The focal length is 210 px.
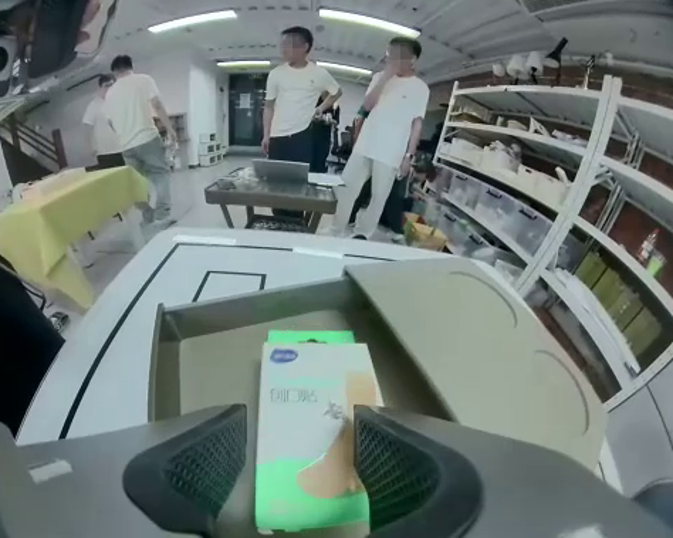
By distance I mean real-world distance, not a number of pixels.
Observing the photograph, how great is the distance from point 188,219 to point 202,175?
1958mm

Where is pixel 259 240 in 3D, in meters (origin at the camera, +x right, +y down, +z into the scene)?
(-0.106, -0.041, 0.286)

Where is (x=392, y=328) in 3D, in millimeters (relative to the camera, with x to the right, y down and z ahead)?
(38, 39, 140)

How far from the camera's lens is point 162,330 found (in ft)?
0.35

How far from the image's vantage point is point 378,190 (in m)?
1.72

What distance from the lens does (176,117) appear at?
3.23 meters

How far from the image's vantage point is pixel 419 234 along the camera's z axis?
89.23 inches

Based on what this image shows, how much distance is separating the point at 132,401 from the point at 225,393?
0.245 feet

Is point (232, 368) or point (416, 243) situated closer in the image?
point (232, 368)

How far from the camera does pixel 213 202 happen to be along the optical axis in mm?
879

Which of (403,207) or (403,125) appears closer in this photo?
(403,125)

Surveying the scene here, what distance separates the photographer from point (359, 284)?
0.557 ft

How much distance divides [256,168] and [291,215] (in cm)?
53.2

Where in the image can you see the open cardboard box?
(168, 355)

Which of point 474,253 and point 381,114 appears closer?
point 381,114

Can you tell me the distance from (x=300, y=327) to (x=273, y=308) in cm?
3.0

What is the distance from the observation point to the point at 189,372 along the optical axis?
4.69 inches

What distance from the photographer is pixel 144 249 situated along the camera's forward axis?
8.78 inches

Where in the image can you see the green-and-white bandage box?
(307,406)
